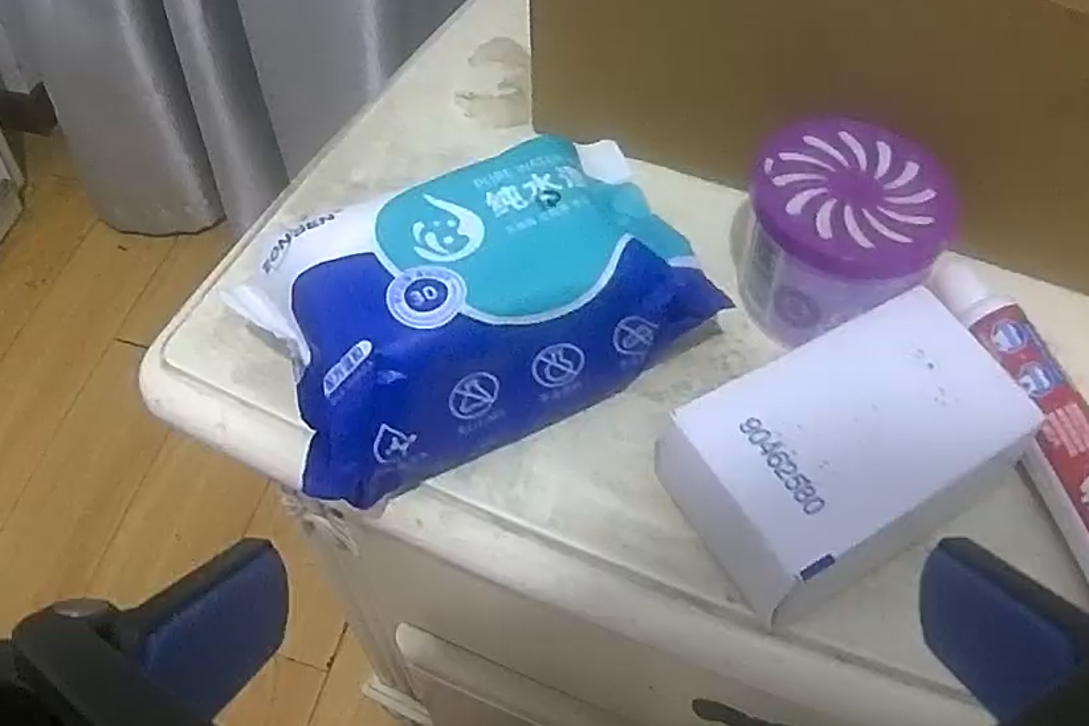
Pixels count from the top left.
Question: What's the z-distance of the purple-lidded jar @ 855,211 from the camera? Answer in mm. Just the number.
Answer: 320

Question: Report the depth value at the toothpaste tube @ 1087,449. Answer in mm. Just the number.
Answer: 298

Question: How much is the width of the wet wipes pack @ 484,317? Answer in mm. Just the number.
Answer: 87

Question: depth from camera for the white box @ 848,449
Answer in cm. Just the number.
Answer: 28.0

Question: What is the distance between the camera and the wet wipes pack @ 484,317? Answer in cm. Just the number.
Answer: 28.1

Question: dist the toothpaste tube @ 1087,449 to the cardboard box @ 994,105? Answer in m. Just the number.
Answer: 0.120

